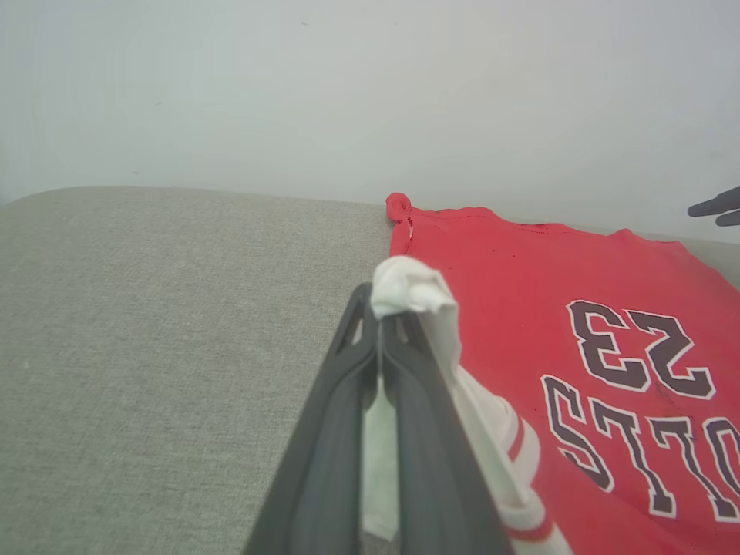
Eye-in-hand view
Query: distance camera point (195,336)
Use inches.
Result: Around 9.8 in.
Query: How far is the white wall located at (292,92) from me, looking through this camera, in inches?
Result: It's roughly 20.9 in from the lens.
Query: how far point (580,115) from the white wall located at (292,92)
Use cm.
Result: They're about 42.1 cm apart.
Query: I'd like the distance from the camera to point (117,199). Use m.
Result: Its depth is about 0.417 m.
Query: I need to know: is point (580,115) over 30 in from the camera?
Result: no
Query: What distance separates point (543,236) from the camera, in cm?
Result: Approximately 39.0 cm.
